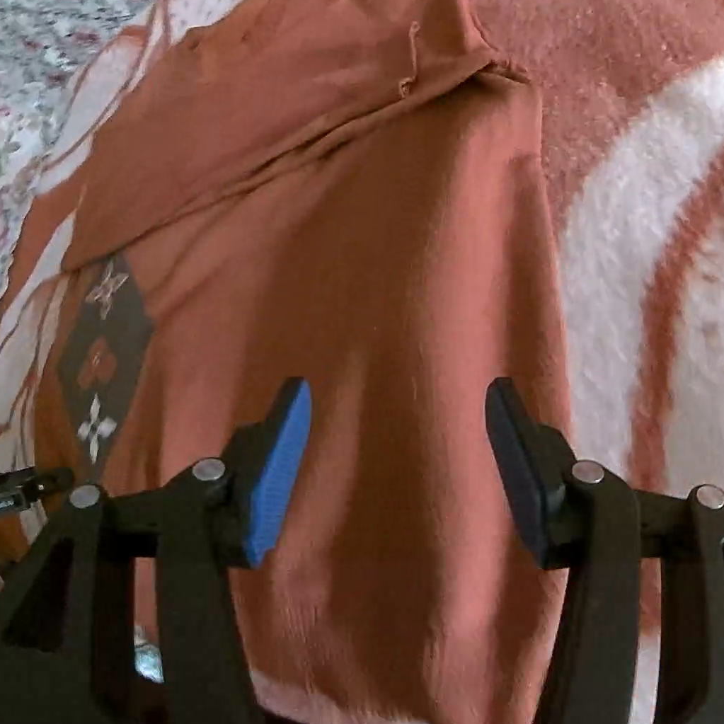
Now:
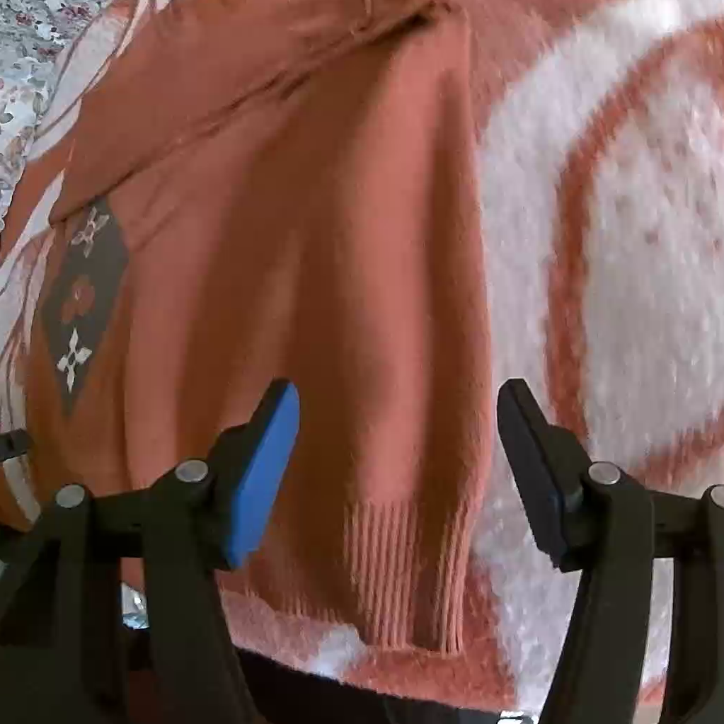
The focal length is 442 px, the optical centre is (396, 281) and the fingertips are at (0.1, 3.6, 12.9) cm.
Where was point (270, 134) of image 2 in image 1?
[309, 204]
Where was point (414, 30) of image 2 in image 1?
[474, 99]
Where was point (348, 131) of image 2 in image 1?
[404, 213]
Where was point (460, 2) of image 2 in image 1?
[521, 64]
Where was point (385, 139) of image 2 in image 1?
[450, 231]
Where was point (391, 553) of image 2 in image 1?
[470, 668]
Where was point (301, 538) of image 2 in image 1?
[373, 647]
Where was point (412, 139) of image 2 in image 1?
[483, 237]
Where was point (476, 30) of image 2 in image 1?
[544, 102]
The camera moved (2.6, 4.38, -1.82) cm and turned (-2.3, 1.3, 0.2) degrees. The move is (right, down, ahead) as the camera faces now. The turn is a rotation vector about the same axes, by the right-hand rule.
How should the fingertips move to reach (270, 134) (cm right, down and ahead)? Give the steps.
Match in image 1: (309, 204)
Lens distortion: too large to triangulate
Depth by eye ≈ 27.2 cm
Right of the camera ≈ -8.3 cm
Down from the camera ≈ -9.7 cm
From the fingertips = (right, down, depth) - fingertips = (-8.3, -9.7, 27.2) - (0.1, 3.6, 12.9) = (-8.4, -13.3, 14.3) cm
If I closed now, would that point be between the fingertips? no
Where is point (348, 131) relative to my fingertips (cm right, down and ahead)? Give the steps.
Match in image 1: (404, 213)
Lens distortion: too large to triangulate
Depth by eye ≈ 21.2 cm
Right of the camera ≈ -2.4 cm
Down from the camera ≈ -7.5 cm
From the fingertips = (right, down, depth) - fingertips = (-2.4, -7.5, 21.2) - (0.1, 3.6, 12.9) = (-2.5, -11.1, 8.3) cm
If I closed now, would that point be between the fingertips? no
